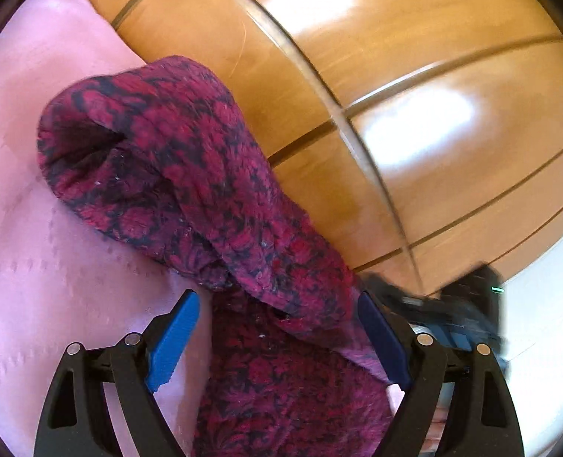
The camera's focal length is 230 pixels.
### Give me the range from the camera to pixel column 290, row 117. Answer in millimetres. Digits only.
349

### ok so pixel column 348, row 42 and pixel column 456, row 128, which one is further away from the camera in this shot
pixel column 456, row 128

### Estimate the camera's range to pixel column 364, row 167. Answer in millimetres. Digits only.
412

